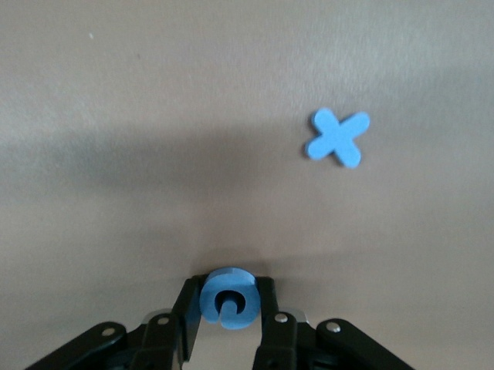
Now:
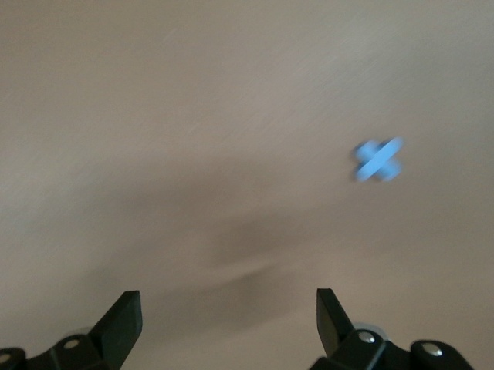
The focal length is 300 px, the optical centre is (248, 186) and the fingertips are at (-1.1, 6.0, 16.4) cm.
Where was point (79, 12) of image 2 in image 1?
out of view
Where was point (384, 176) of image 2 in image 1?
[342, 158]
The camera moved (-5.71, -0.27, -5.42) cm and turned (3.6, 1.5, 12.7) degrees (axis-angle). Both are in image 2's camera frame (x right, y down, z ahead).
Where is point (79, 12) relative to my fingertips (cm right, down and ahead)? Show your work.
Same point in image 1: out of view, so can't triangulate
Estimated depth ≈ 17.7 cm
Right of the camera ≈ -10.2 cm
Down from the camera ≈ -10.4 cm
Offset = (right, down, depth) − fingertips = (-10.2, -10.4, 17.7) − (-1.1, 6.0, 16.4) = (-9.1, -16.4, 1.3) cm
If I closed now, would that point be between the fingertips? no
